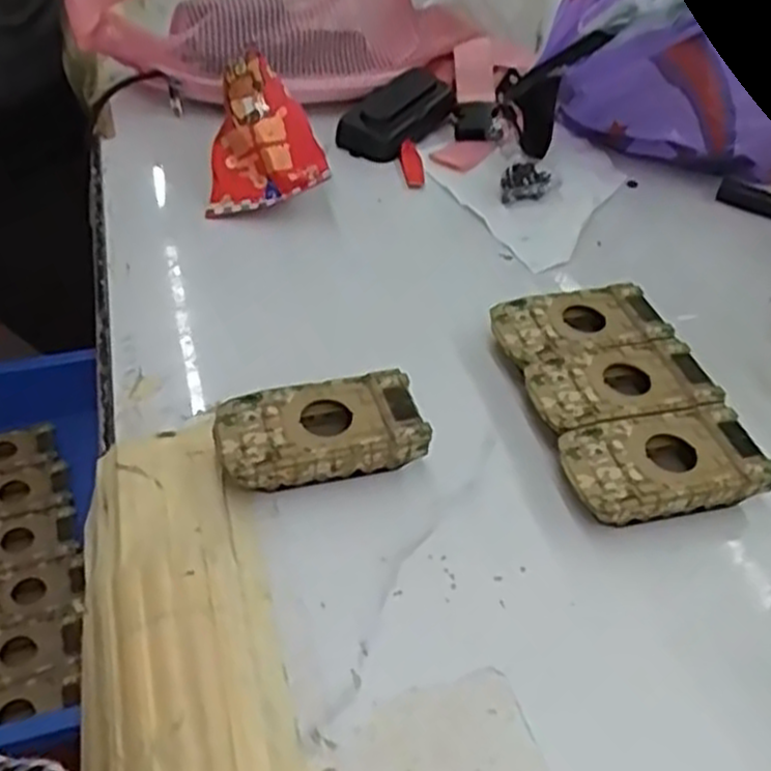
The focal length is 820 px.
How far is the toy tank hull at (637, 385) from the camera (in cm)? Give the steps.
Endpoints: (531, 401), (701, 368)
True span ≈ 9.2 cm
Apparent span = sqrt((701 - 531)^2 + (401 - 368)^2) = 173 px
Depth = focal length * true span / apparent span = 820 * 9.2 / 173 = 43.6 cm
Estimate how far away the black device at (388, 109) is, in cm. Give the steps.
Endpoints: (349, 153), (444, 81)
True span ≈ 9.4 cm
Apparent span = sqrt((444 - 349)^2 + (153 - 81)^2) = 119 px
Depth = focal length * true span / apparent span = 820 * 9.4 / 119 = 64.8 cm
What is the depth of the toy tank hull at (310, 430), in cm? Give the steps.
Endpoints: (219, 458), (427, 422)
True span ≈ 10.2 cm
Apparent span = sqrt((427 - 219)^2 + (458 - 422)^2) = 211 px
Depth = focal length * true span / apparent span = 820 * 10.2 / 211 = 39.6 cm
